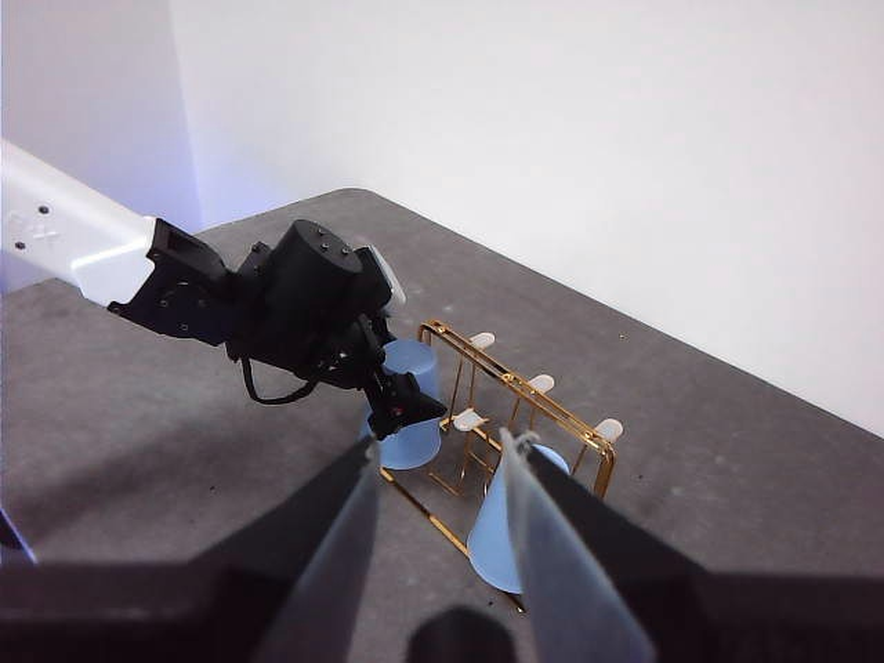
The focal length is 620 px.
- Robot, how far are your fingertips from the rack at (532, 401)? In mm, please.
- 413 mm in a straight line.
